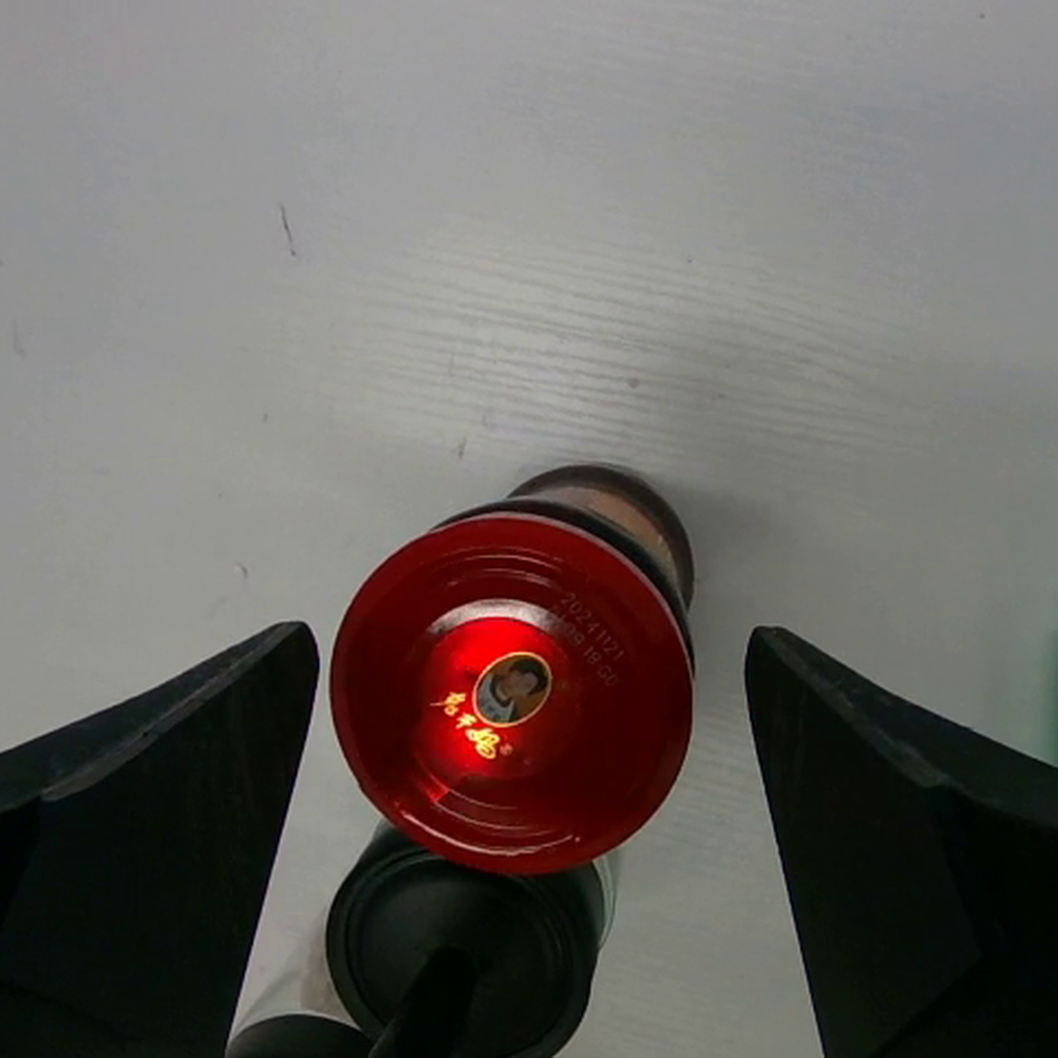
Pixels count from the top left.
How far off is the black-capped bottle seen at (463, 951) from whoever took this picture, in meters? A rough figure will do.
0.19 meters.
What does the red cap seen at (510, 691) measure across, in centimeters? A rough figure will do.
6 centimeters.
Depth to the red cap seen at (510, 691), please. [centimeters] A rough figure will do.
15 centimeters.
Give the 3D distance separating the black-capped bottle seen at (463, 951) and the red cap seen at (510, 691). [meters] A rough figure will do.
0.07 meters.
